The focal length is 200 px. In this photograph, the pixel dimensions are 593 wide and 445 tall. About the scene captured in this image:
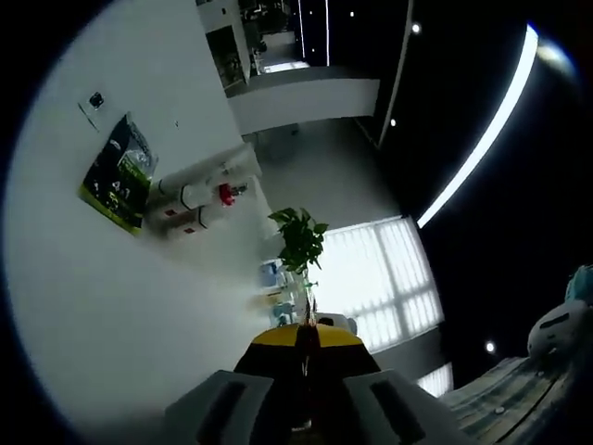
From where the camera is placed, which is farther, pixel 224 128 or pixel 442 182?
pixel 442 182

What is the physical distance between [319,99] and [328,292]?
2560 mm

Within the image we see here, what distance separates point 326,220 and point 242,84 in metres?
2.270

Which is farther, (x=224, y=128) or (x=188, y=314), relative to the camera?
(x=224, y=128)

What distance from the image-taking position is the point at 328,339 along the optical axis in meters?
0.087

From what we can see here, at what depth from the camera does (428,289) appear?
226.5cm

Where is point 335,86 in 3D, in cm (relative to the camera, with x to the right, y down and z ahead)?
(40.7, -197.4, 203.8)

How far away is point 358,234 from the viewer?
8.574 feet

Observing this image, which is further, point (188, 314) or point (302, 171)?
point (302, 171)

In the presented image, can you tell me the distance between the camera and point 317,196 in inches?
110.00

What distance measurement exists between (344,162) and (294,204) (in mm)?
1122

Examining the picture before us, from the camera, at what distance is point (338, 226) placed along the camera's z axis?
2.622 metres

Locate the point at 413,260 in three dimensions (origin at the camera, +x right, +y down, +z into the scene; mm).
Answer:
(1518, 362, 2433)

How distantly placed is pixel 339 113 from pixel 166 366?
3.122 m

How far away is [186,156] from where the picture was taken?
1.203 feet

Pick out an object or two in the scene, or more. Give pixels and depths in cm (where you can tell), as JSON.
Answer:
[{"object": "leafy plant", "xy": [299, 237], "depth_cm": 103.1}, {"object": "bright window", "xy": [381, 278]}, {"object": "white wall", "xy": [102, 306]}, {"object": "red valve", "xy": [226, 194], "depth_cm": 27.3}]

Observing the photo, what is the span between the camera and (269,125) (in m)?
2.480

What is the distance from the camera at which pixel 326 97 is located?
7.213 ft
